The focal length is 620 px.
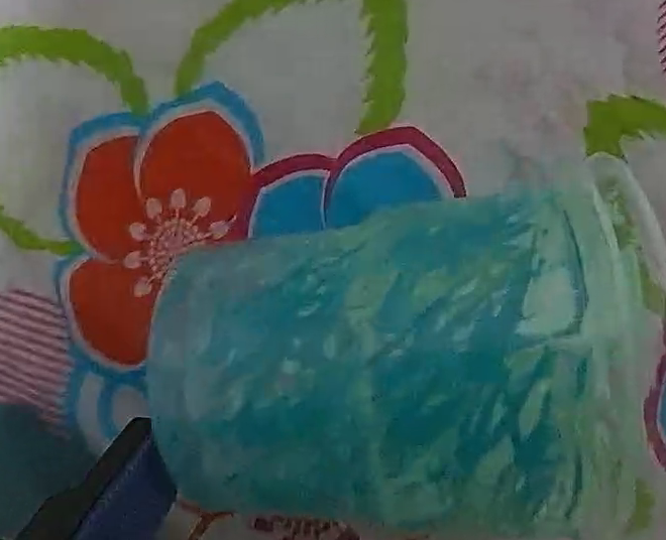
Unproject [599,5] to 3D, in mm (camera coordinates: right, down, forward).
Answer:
(74, -76, 154)

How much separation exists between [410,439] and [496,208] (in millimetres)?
40

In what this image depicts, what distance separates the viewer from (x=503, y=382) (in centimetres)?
8.3

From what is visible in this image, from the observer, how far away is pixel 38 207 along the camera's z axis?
15.0cm

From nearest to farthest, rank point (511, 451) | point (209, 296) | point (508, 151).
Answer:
point (511, 451)
point (209, 296)
point (508, 151)

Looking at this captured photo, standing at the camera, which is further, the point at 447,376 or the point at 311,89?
the point at 311,89

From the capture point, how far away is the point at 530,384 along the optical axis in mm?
81

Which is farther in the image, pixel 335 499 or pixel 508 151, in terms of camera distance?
pixel 508 151

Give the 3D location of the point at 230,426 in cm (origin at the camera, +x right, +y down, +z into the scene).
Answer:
(-1.7, 2.5, 9.7)

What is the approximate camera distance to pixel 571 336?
81 mm

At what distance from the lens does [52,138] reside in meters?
0.151

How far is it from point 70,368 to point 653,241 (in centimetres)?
15.4

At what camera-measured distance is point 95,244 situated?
0.149 meters

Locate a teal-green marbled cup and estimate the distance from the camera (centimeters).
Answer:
(417, 362), 8.7 centimeters

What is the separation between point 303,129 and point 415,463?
91 millimetres

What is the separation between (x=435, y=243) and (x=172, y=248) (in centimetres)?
7.7

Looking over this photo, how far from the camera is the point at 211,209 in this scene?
14.9cm

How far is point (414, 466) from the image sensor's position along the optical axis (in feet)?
0.289
